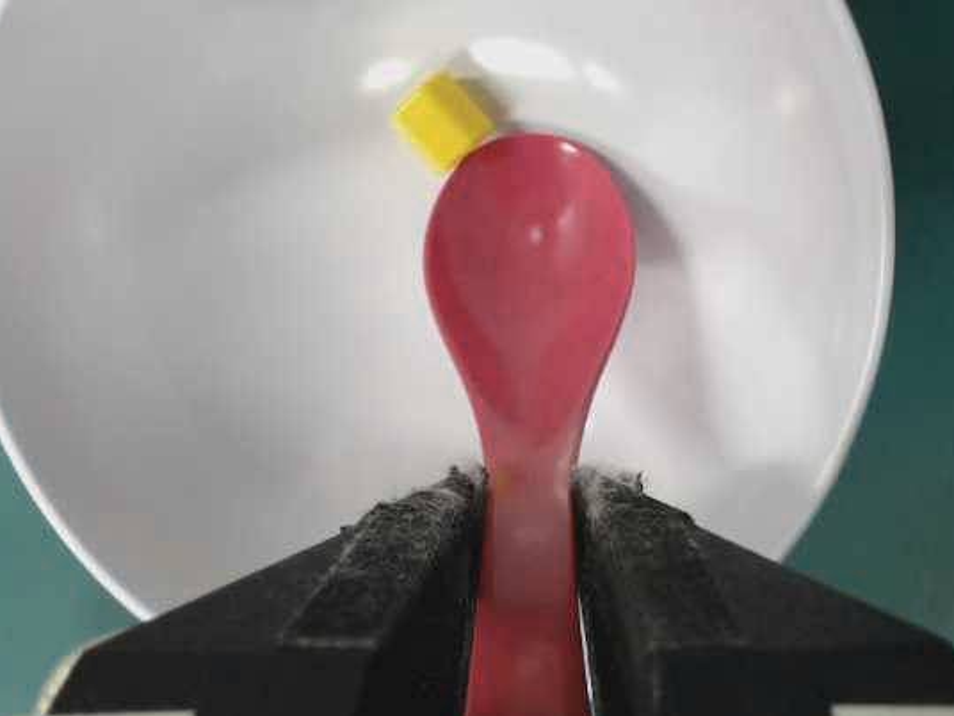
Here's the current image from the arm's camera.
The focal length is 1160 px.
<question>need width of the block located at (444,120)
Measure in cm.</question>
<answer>My estimate is 1.4 cm.</answer>
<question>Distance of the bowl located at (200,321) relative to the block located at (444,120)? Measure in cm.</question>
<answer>I'd say 6.1 cm.</answer>
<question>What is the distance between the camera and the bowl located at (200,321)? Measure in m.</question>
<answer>Somewhere near 0.223 m.</answer>
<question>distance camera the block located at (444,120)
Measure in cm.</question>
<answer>21.1 cm from the camera.</answer>
